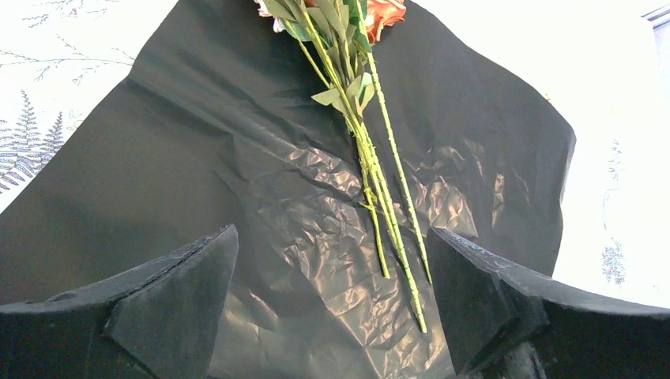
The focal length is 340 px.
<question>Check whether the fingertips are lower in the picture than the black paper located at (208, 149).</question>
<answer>Yes.</answer>
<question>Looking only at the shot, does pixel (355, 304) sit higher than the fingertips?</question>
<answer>No.</answer>
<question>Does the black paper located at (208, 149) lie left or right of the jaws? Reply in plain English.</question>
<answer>To reach the black paper located at (208, 149), the hand has to go left.</answer>
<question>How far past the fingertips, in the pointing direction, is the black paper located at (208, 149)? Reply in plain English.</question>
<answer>The forward distance from the fingertips along the gripper's pointing direction to the black paper located at (208, 149) is 140 mm.</answer>
